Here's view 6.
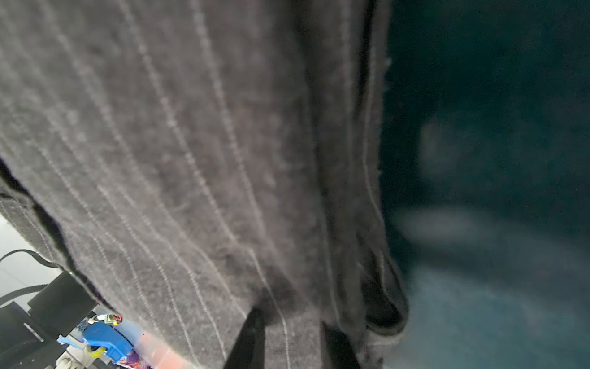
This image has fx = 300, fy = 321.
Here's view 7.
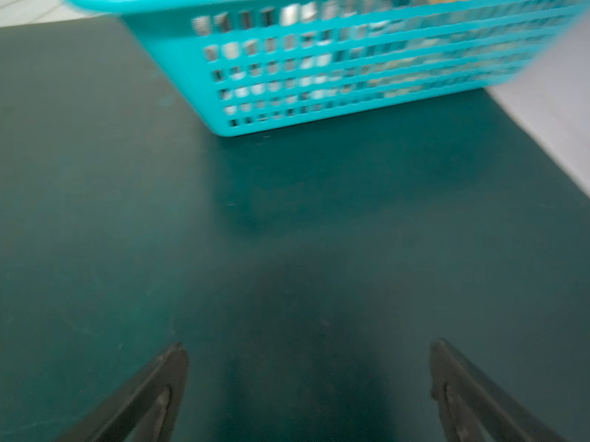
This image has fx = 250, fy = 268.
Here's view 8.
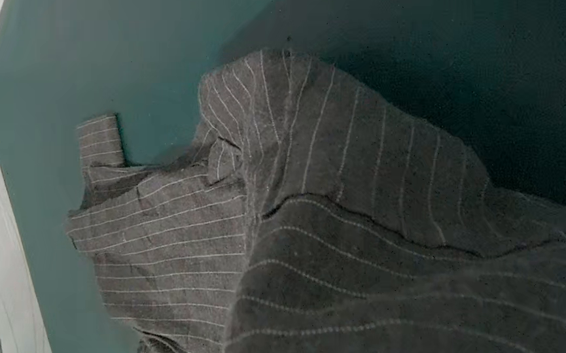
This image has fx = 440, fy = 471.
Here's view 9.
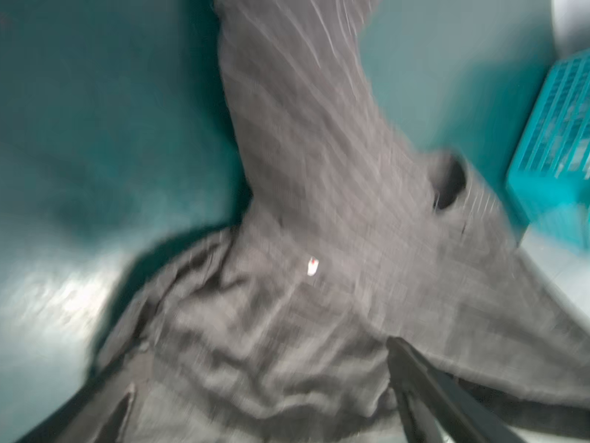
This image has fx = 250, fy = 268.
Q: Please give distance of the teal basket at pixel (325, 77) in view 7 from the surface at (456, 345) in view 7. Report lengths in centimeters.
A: Roughly 17.8cm
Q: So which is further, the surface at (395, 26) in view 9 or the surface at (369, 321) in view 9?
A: The surface at (369, 321) in view 9
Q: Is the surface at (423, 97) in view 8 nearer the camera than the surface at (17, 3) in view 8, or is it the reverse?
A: The surface at (423, 97) in view 8
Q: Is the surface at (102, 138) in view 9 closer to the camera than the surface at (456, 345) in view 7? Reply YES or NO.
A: YES
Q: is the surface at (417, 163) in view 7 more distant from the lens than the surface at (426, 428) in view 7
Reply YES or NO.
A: YES
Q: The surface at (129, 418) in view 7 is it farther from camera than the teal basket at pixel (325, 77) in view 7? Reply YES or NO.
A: NO
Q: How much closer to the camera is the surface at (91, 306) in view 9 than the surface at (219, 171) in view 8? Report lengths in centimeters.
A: 20.3cm
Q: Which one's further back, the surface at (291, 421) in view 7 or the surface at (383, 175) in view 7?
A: The surface at (383, 175) in view 7
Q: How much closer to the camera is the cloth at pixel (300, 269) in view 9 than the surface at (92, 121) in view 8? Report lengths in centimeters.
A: 28.5cm
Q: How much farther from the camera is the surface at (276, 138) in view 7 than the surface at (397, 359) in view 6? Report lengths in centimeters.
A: 7.1cm
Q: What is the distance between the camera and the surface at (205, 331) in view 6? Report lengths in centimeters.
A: Roughly 11.2cm
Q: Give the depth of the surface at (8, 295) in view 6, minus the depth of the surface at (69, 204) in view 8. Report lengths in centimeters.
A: -19.1cm
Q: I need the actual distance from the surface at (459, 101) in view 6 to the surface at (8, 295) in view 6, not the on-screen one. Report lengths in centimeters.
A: Roughly 51.4cm
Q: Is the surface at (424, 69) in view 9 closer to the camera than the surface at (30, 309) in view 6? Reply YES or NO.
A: YES
